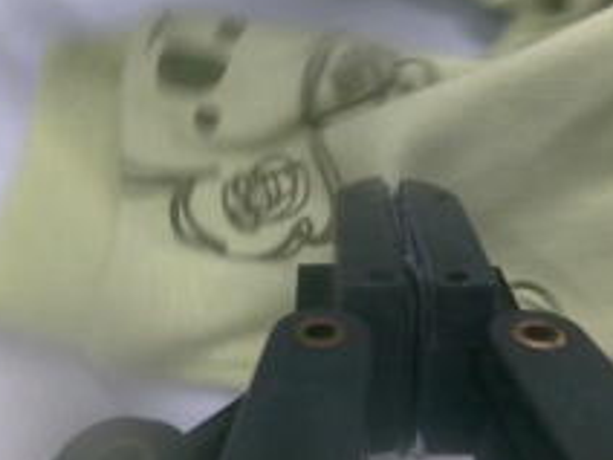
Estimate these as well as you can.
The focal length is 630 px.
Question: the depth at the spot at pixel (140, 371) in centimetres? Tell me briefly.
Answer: I'd estimate 9.7 cm.

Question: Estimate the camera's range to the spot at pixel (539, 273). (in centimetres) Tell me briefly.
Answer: I'd say 10.1 cm.

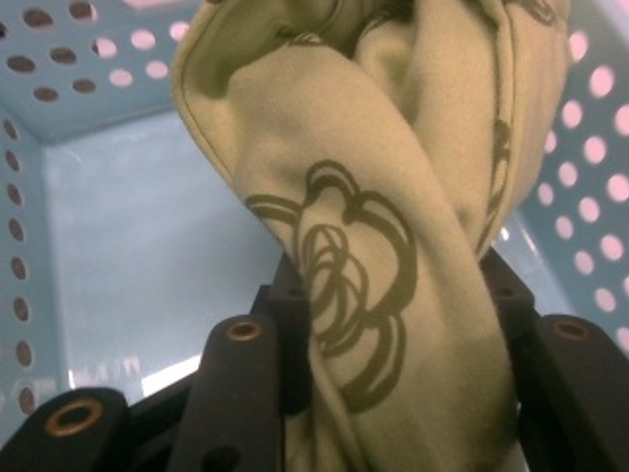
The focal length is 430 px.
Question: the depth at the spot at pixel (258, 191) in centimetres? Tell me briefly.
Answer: I'd estimate 8.2 cm.

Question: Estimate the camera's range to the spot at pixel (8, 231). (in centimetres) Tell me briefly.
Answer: I'd say 15.6 cm.

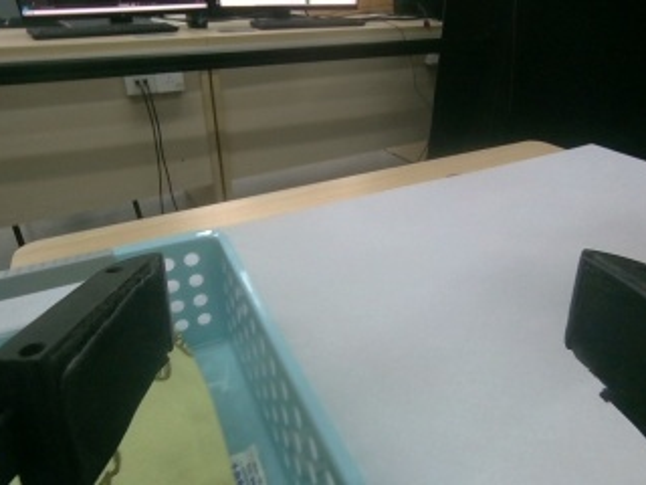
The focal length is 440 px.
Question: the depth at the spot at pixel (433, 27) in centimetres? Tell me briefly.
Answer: I'd estimate 153.3 cm.

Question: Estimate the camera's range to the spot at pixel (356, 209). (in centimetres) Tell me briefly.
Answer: I'd say 49.0 cm.

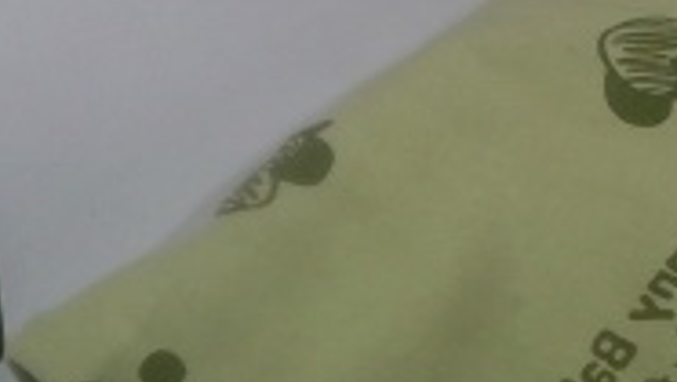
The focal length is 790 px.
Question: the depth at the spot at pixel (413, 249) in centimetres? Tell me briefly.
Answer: I'd estimate 14.1 cm.

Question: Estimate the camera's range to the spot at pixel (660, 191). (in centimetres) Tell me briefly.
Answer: I'd say 14.9 cm.

